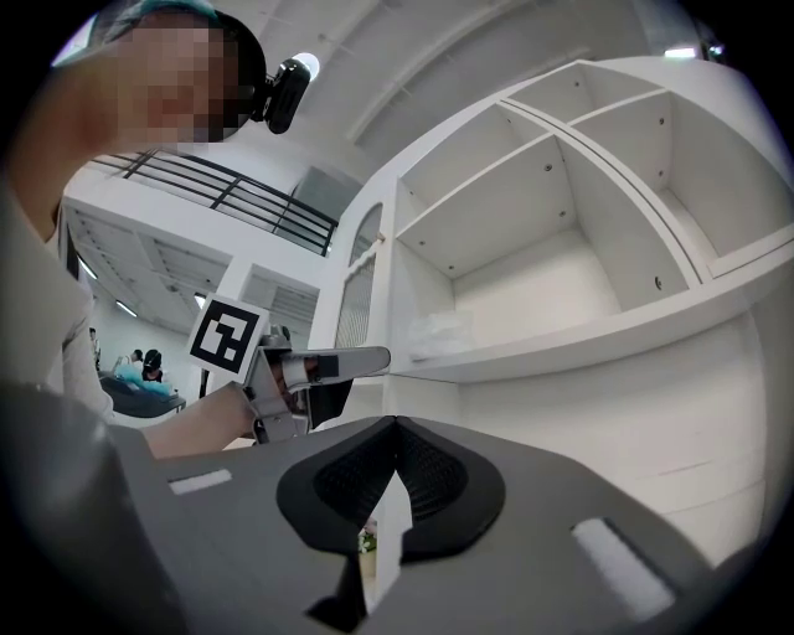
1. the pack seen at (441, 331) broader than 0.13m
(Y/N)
N.
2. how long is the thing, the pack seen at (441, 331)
0.09m.
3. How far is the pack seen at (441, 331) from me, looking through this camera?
0.25m.
